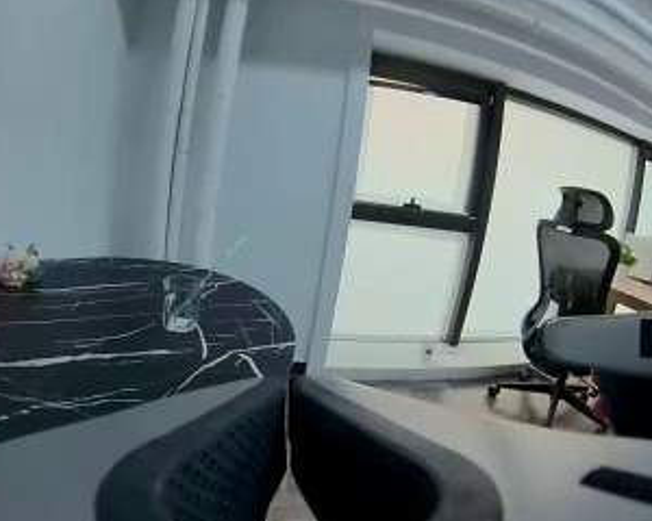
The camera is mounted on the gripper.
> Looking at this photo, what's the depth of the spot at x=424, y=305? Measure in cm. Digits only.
221.9
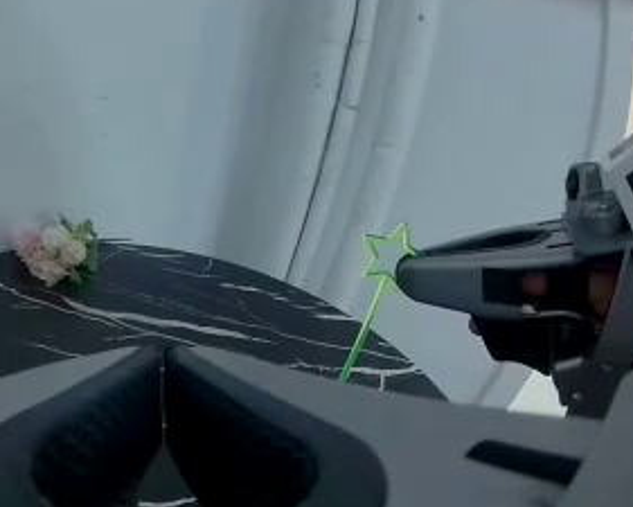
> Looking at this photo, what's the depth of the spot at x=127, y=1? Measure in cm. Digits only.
47.7
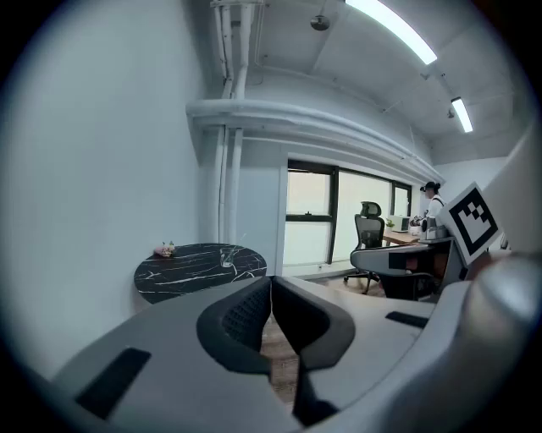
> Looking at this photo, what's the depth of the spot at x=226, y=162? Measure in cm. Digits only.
144.3
